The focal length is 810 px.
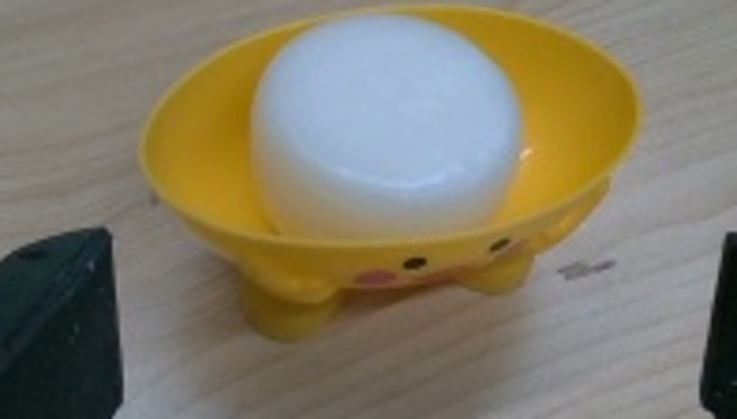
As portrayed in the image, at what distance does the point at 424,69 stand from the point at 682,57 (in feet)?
0.52

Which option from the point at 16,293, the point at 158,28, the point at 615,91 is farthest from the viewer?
the point at 158,28

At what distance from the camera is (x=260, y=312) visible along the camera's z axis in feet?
0.71

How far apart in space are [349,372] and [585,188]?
7.9 cm

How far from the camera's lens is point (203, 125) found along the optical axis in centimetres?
20.5

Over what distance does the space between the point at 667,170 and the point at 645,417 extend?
0.302ft

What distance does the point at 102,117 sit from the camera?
0.850ft

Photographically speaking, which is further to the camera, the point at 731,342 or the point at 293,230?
the point at 293,230

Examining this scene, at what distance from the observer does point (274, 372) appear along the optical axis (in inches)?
8.51

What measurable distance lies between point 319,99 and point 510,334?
0.300 ft

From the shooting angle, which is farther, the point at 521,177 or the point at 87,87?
the point at 87,87

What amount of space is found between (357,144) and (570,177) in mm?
65

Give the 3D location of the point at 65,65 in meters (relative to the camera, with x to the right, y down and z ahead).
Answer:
(-0.102, -0.048, 0.270)

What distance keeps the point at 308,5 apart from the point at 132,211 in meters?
0.11

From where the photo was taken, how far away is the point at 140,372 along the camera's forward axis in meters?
0.21

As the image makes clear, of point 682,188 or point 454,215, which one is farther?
point 682,188

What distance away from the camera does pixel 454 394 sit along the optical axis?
8.64 inches

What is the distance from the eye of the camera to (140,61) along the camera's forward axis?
0.906 feet

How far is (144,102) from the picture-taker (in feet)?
0.87

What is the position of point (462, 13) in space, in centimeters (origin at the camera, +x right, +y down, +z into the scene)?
(2.5, -5.4, 22.6)

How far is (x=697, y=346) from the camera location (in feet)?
0.78

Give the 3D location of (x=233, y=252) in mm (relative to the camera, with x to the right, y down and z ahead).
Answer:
(-30, 10, 181)

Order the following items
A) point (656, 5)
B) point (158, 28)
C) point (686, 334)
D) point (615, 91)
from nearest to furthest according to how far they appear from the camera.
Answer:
point (615, 91), point (686, 334), point (158, 28), point (656, 5)
